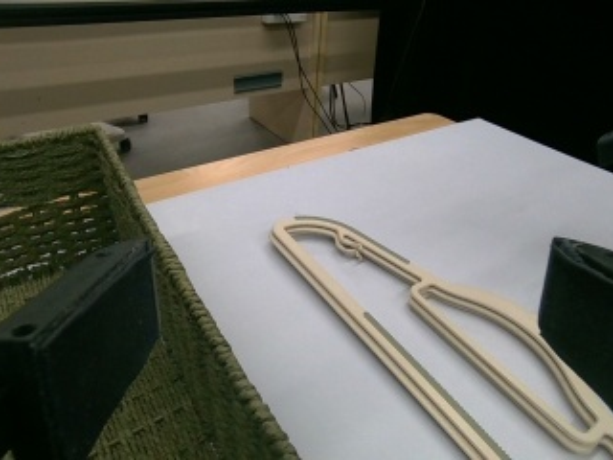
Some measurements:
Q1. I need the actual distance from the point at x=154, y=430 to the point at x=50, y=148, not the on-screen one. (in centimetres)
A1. roughly 21.7 cm

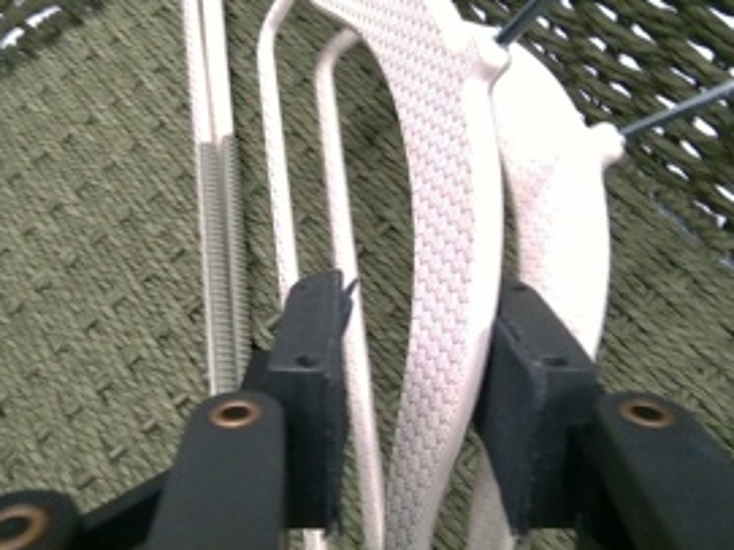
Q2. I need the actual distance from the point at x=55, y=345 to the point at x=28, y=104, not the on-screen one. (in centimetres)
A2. roughly 11.2 cm

